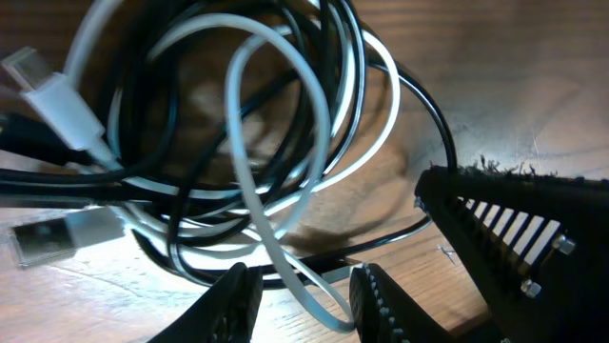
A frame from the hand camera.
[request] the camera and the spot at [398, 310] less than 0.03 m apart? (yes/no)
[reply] no
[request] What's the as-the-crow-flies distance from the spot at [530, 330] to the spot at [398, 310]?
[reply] approx. 0.080 m
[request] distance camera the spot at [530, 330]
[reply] approx. 0.109 m
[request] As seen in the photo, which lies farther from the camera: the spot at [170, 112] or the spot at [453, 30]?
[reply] the spot at [453, 30]
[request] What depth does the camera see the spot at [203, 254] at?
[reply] approx. 0.124 m
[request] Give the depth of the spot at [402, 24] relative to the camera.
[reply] approx. 0.129 m
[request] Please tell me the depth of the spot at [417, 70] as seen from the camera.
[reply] approx. 0.141 m
